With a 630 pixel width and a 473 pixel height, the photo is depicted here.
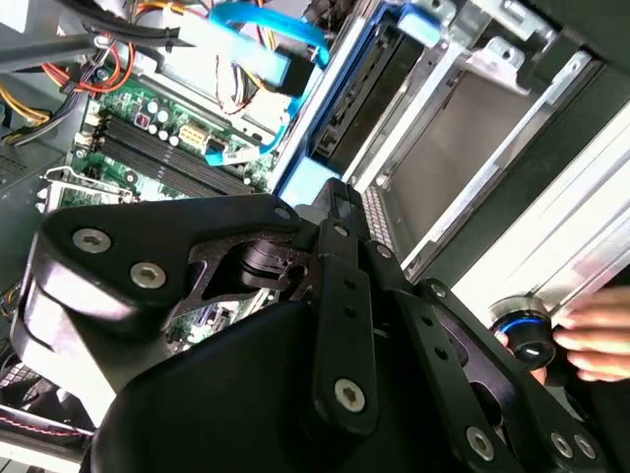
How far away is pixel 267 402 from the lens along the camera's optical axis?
6.5cm

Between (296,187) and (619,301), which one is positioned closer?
(296,187)

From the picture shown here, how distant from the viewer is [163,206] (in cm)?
9.0

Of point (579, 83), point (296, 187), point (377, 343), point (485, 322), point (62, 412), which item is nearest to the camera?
point (377, 343)

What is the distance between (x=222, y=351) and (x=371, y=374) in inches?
1.07

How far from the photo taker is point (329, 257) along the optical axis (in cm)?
10.0

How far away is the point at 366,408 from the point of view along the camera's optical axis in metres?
0.064

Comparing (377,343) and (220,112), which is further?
(220,112)

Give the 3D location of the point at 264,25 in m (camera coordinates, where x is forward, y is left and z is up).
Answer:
(0.189, 0.024, 0.102)

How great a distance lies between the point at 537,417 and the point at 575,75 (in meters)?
0.132

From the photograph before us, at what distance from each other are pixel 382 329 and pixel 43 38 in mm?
253

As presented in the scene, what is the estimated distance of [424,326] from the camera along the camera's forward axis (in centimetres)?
9.2

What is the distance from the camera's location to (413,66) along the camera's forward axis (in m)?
0.165

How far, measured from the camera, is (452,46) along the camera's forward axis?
158 millimetres

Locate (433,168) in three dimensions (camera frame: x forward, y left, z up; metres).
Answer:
(0.273, -0.084, 0.046)

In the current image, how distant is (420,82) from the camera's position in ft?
0.559

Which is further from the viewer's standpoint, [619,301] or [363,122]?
[619,301]

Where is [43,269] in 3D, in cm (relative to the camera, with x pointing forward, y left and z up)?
(6.7, 4.7, -0.6)

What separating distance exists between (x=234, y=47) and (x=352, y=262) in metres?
0.075

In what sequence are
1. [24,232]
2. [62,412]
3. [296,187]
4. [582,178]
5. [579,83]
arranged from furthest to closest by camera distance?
[582,178] → [24,232] → [62,412] → [296,187] → [579,83]

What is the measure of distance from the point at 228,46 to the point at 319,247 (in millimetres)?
69

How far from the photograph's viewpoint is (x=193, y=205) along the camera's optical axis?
96 millimetres

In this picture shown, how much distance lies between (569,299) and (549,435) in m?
0.399
